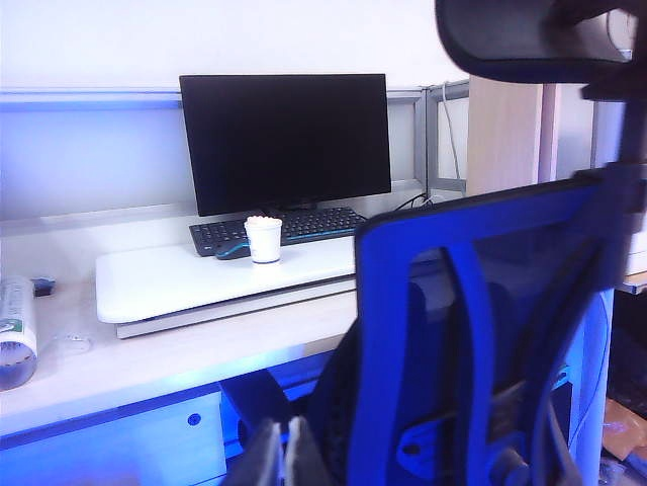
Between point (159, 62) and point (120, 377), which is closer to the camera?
point (120, 377)

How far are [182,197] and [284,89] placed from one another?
0.397 metres

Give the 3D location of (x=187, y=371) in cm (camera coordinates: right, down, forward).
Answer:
(-21.0, 18.4, 66.9)

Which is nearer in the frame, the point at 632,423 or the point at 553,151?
the point at 553,151

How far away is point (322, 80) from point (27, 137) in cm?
72.9

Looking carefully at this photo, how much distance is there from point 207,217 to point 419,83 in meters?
0.790

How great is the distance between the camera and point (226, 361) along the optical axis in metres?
0.687

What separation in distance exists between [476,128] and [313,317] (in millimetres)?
695

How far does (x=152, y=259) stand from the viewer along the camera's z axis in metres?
1.067

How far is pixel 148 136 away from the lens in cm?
118.3

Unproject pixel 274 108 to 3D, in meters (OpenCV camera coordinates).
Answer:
(-0.150, -0.352, 1.195)

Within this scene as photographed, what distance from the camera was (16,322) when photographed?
712 millimetres

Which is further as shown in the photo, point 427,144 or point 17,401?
point 427,144

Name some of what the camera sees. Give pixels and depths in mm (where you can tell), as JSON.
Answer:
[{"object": "white board", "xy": [211, 273], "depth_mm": 929}, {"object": "keyboard", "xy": [286, 228]}, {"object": "white cup", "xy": [264, 238], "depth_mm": 948}, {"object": "monitor", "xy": [286, 137], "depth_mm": 1218}, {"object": "chair", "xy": [475, 304]}, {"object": "table", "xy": [153, 354], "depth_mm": 721}]

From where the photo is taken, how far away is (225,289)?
841 millimetres

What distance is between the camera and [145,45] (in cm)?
114.0

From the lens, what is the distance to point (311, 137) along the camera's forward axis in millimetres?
1242

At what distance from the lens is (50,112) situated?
1086 millimetres
